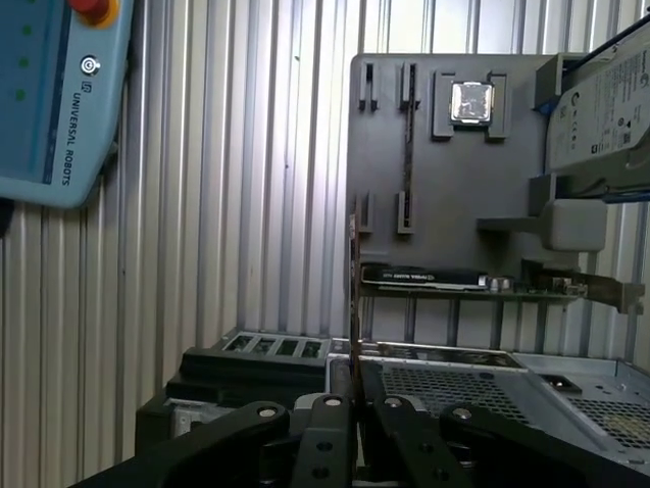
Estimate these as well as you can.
viewer distance to the spot at pixel column 215, row 60: 37.1 centimeters
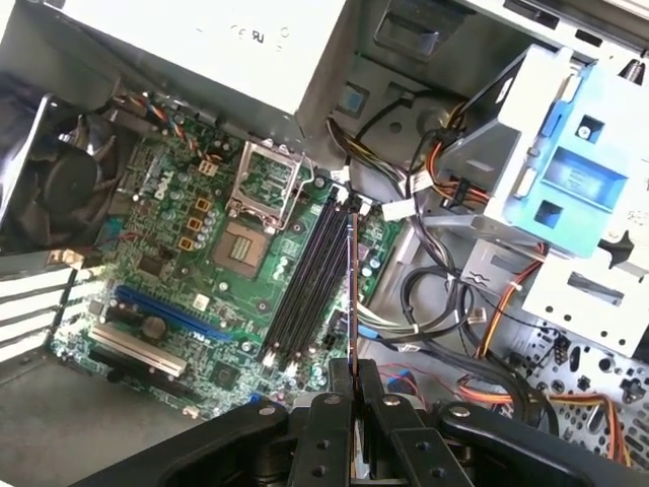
viewer distance to the processor socket near column 246, row 245: 34.9 centimeters
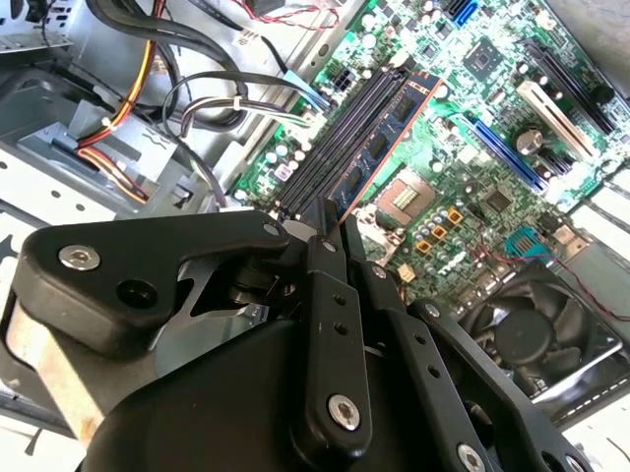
viewer distance to the spot at pixel column 557, row 379: 24.5 centimeters
